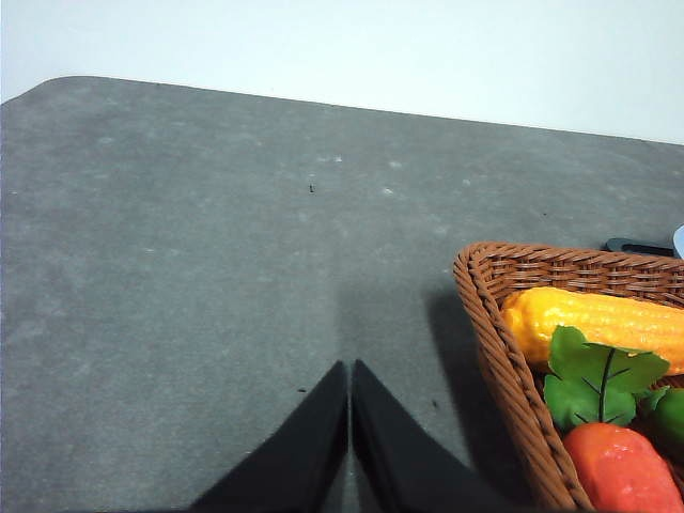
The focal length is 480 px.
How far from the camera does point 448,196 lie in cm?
50.9

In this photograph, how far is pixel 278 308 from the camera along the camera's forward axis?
32.4 centimetres

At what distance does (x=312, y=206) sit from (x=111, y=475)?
280mm

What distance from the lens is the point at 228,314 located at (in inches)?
12.27

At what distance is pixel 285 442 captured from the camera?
85 millimetres

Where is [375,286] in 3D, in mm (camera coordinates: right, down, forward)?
(15, 23, 359)

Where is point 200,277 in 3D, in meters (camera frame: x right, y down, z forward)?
(-0.108, 0.015, 0.340)

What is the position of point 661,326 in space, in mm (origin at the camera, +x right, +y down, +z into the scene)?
(169, 39, 271)

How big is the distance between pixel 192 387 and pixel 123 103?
47.6 centimetres

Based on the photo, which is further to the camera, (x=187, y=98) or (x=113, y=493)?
(x=187, y=98)

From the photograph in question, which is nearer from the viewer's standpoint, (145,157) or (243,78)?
(145,157)

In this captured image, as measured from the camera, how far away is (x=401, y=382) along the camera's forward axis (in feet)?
0.94

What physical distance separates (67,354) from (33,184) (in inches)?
8.45

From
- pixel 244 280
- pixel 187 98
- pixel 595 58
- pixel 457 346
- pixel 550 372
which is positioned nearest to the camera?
pixel 550 372

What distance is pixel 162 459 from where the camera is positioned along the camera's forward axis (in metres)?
0.23

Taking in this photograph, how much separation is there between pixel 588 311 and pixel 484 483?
217 millimetres

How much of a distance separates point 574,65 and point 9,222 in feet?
2.36

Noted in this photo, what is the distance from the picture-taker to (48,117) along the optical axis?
1.751 ft

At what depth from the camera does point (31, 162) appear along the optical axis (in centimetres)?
44.1

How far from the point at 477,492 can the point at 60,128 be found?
1.874 feet

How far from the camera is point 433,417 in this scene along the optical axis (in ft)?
0.87

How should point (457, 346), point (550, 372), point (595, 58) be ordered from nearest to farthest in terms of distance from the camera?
point (550, 372)
point (457, 346)
point (595, 58)

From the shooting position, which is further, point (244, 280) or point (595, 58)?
point (595, 58)
